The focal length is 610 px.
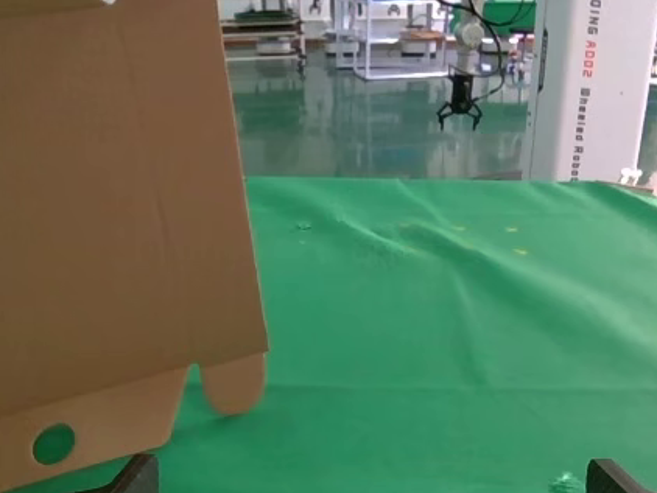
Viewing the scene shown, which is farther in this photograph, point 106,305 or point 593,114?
point 593,114

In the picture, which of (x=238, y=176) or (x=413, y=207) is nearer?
(x=238, y=176)

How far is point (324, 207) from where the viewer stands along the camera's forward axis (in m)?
0.73

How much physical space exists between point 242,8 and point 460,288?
16.879ft

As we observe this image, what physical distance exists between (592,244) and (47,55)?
1.695 ft

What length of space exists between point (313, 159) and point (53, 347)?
103.01 inches

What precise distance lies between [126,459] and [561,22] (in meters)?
1.39

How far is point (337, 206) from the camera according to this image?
0.73 meters

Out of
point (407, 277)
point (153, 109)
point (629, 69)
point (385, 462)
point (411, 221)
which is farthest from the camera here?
point (629, 69)

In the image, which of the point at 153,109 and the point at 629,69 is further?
the point at 629,69

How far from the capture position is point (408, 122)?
347.1 centimetres

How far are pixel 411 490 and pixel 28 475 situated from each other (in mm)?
216

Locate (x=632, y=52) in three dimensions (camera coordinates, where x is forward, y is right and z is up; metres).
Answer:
(1.401, 0.725, 0.463)

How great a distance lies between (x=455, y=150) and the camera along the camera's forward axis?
2988mm

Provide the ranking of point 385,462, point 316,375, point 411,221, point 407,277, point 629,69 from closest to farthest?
1. point 385,462
2. point 316,375
3. point 407,277
4. point 411,221
5. point 629,69

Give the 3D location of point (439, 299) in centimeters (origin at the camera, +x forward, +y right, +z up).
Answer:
(52.5, 9.6, -4.5)

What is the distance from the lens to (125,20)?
27.5 centimetres

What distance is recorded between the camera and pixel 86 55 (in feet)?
0.91

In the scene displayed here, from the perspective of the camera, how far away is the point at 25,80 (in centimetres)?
27.7

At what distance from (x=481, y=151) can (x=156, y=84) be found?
2.82 meters

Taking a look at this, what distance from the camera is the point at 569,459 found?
13.75 inches

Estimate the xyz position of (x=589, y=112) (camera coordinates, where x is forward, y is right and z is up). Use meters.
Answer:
(1.451, 0.637, 0.327)

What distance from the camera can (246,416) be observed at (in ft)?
1.31
